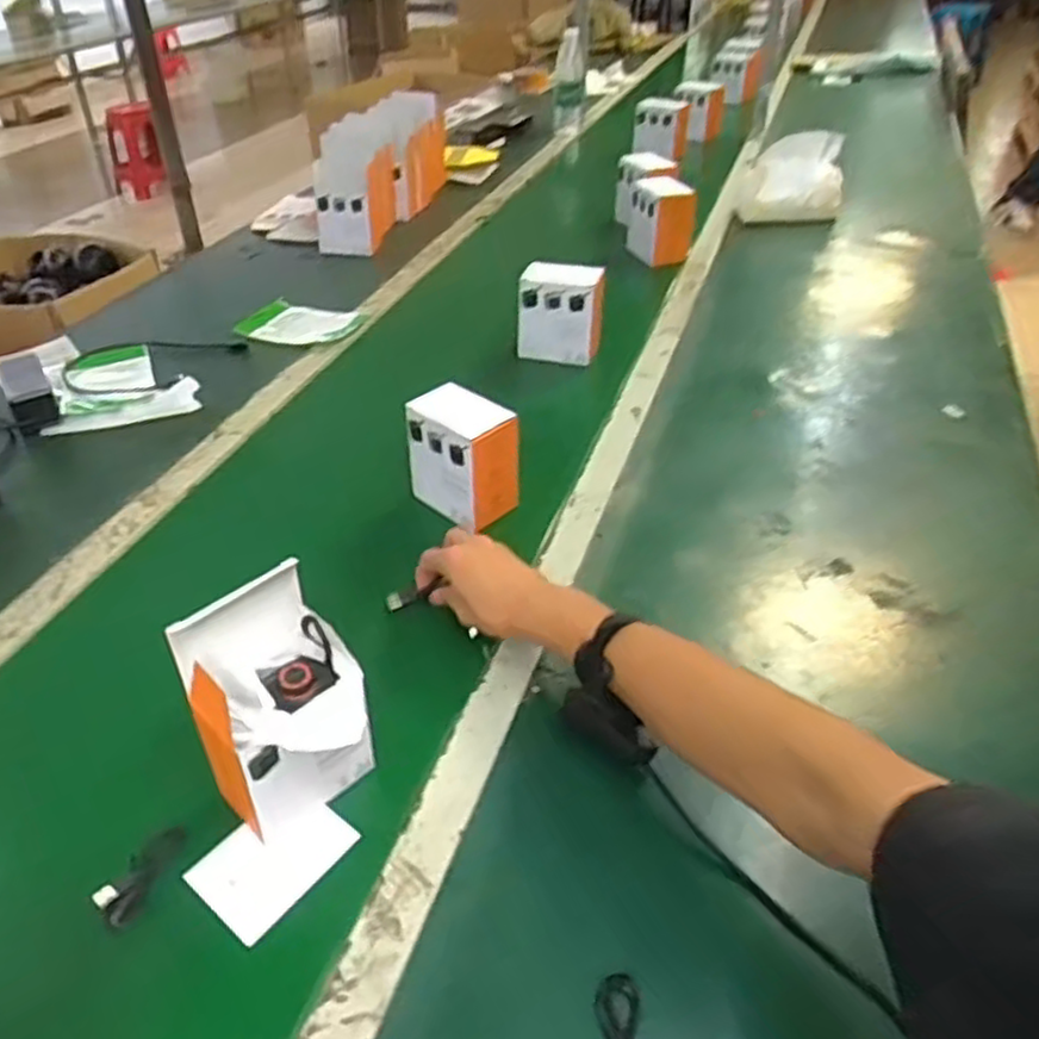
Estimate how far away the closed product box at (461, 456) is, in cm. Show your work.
Endpoints: (461, 386), (462, 528)
True size ~ 14.5 cm
Size in pixels = sqrt((462 - 461)**2 + (528 - 386)**2) = 142 px
Focal length ~ 820 px
Distance = focal length * true size / size in pixels = 820 * 14.5 / 142 = 83.7 cm
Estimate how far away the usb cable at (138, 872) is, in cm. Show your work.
Endpoints: (101, 916), (186, 833)
True size ~ 8.1 cm
Size in pixels = sqrt((186 - 101)**2 + (916 - 833)**2) = 119 px
Distance = focal length * true size / size in pixels = 820 * 8.1 / 119 = 55.8 cm
